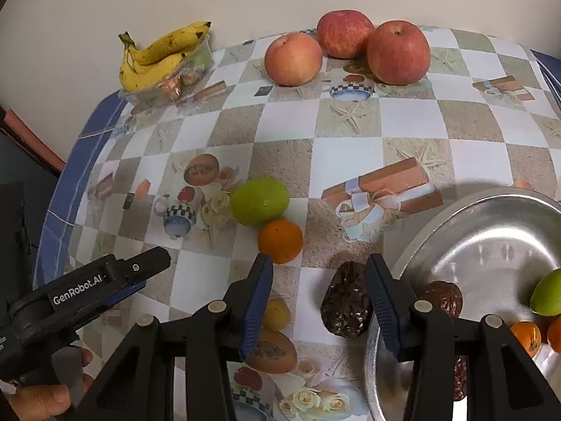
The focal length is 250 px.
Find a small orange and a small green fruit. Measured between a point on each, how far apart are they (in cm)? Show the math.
Small orange: pixel (281, 237), depth ≈ 18.4 cm
Small green fruit: pixel (261, 200), depth ≈ 19.3 cm
Offset across the image ≈ 3.2 cm
Depth offset = 19.3 - 18.4 = 0.9 cm
Straight-line distance = sqrt(offset across the image^2 + depth offset^2) = sqrt(3.2^2 + 0.9^2) = 3.3 cm
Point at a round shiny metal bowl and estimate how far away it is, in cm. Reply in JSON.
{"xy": [494, 244], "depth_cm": 16.9}
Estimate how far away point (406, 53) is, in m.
0.217
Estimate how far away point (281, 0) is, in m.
0.307
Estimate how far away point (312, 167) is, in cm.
23.1
